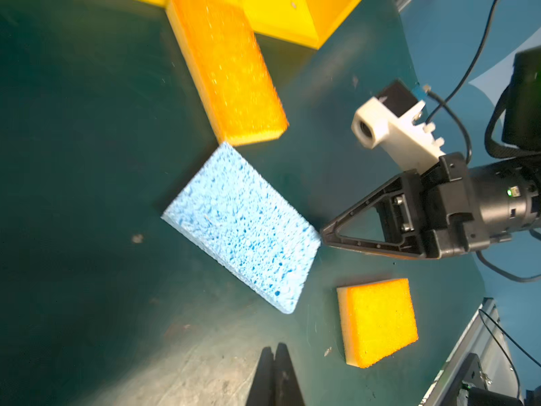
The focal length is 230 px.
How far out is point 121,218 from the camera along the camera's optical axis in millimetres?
143

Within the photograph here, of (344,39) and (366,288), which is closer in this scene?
(366,288)

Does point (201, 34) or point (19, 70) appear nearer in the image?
point (19, 70)

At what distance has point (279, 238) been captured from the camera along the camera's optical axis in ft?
0.603

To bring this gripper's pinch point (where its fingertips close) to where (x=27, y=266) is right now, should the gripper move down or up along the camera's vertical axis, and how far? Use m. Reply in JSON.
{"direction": "up", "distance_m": 0.029}

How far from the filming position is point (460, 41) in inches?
20.07

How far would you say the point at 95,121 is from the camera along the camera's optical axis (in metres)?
0.151

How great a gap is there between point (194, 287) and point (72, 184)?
0.092 metres

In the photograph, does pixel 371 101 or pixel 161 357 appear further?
pixel 371 101

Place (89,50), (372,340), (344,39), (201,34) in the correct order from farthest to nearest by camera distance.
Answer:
(344,39), (372,340), (201,34), (89,50)

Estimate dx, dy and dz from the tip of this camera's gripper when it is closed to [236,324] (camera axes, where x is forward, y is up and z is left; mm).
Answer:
(76, -27, 26)

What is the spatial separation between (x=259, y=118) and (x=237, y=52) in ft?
0.183

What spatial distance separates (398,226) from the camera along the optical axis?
17.8 cm

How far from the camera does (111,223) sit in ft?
0.459

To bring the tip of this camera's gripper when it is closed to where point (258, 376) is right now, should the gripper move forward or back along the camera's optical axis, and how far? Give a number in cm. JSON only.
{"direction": "back", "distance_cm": 1.8}

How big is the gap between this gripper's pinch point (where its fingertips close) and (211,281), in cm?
8.6

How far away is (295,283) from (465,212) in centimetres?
12.6

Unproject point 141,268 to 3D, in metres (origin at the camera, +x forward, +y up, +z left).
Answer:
(0.142, -0.039, 0.081)

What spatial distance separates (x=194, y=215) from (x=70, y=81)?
106mm

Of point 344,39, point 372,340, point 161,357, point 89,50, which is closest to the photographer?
point 161,357

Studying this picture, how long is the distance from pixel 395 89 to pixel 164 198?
204 millimetres

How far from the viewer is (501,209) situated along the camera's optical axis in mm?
158

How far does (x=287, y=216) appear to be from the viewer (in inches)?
7.61

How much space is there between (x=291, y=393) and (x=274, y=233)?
0.402ft

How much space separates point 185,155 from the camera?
7.00 inches

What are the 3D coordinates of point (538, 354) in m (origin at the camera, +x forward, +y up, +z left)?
(0.457, -0.304, -0.583)

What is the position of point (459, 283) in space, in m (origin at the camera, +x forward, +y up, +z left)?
(0.423, -0.146, -0.366)
